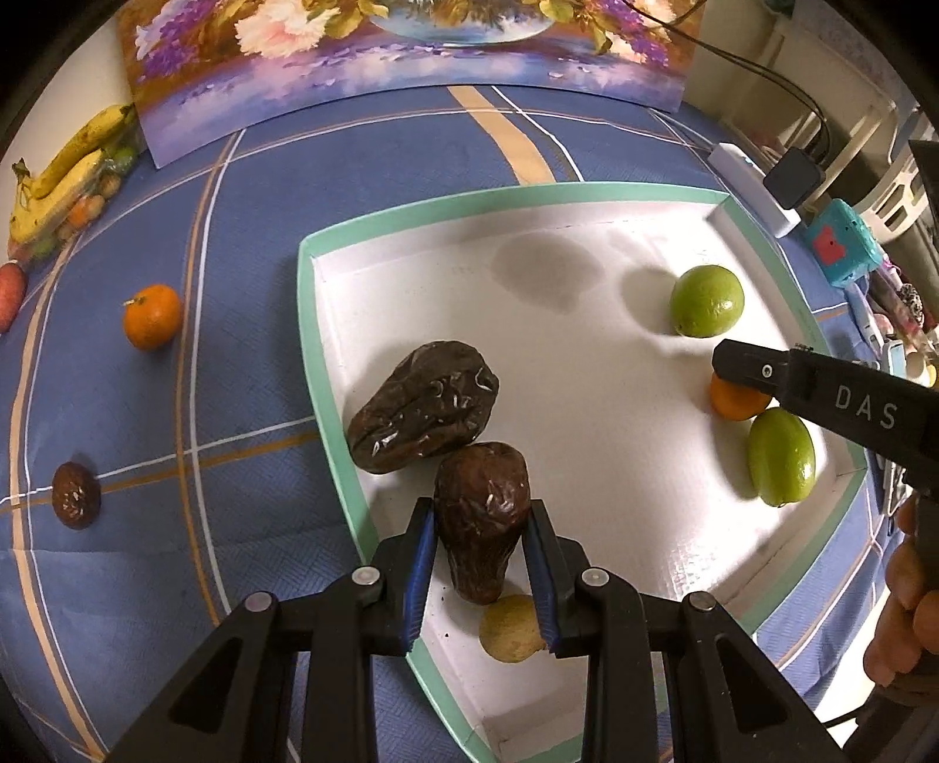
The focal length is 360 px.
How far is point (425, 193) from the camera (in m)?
0.172
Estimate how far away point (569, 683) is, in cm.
11.3
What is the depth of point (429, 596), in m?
0.120
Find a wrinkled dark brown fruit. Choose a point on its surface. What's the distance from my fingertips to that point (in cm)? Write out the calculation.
Where the fingertips would meet: at (474, 506), depth ≈ 13.1 cm
Wrinkled dark brown fruit: at (435, 404), depth ≈ 11.3 cm
Ahead = object depth - fingertip depth = 11.3 - 13.1 = -1.8 cm
Right of the fingertips ≈ -1.2 cm
Down from the fingertips ≈ -3.7 cm
Distance = √(ahead² + right² + down²) = √((-1.8)² + (-1.2)² + (-3.7)²) = 4.3 cm
